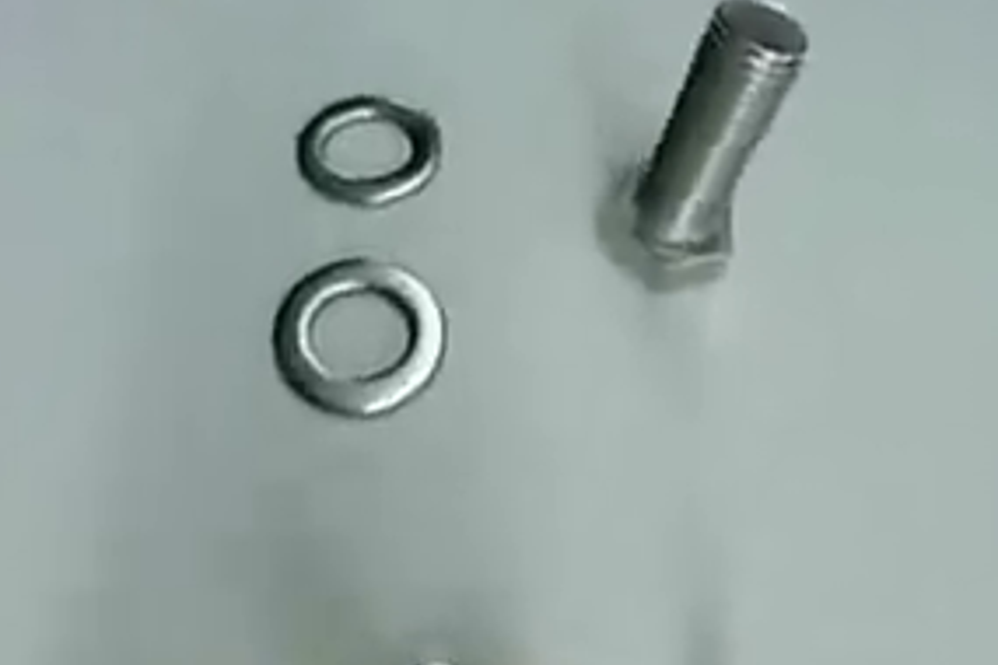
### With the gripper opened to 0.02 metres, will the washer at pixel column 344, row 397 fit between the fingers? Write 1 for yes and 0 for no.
0

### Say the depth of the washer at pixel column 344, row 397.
14.9 centimetres

